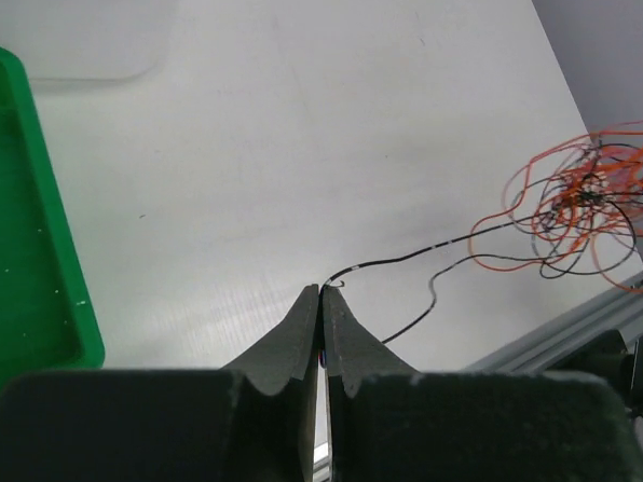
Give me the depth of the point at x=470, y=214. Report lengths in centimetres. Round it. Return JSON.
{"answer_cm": 53}
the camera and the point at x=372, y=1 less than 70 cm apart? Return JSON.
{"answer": true}
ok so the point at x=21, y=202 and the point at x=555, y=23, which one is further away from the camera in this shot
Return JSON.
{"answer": "point at x=555, y=23"}
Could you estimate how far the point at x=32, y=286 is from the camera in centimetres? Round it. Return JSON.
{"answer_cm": 32}
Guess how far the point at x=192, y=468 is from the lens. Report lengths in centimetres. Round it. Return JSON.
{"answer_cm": 3}
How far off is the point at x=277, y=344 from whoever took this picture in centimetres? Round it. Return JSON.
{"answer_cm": 9}
